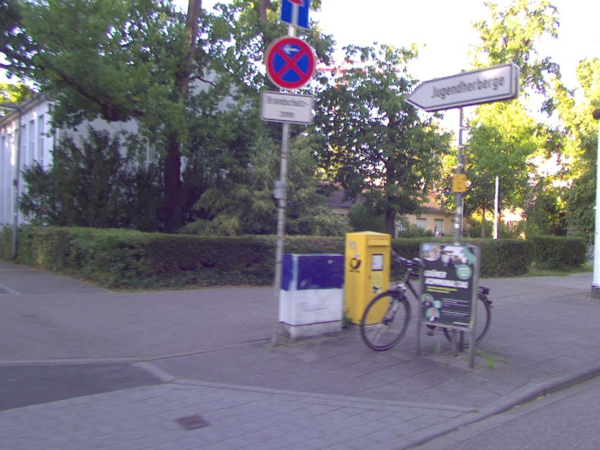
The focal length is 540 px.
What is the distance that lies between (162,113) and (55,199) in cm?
578

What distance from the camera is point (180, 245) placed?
431 inches

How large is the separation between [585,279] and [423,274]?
11.8 meters

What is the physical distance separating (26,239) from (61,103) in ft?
13.1

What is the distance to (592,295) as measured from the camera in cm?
1159

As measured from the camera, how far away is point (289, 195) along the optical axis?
17535 mm

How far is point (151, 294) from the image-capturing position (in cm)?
976

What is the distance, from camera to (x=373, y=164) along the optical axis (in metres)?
28.0

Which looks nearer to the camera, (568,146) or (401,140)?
(401,140)

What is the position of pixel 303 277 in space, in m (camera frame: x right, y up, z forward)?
(0.05, -0.62, 6.62)

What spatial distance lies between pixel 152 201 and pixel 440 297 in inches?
551

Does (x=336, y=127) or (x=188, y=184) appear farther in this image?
(x=336, y=127)

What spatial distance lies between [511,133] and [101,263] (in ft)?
47.2

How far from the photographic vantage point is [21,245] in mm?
16561

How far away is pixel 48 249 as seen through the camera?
47.4 feet

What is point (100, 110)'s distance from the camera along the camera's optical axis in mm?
15475

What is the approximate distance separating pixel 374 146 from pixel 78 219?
14.8 m

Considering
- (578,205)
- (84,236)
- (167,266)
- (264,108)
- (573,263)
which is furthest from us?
(578,205)

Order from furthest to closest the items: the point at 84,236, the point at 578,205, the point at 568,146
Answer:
the point at 568,146 → the point at 578,205 → the point at 84,236

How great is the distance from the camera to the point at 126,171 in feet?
69.6

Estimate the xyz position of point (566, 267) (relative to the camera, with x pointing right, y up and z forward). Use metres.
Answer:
(9.33, -1.43, 18.64)

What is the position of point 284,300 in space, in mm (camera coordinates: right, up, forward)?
(-196, -910, 6727)

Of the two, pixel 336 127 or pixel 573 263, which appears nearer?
pixel 573 263
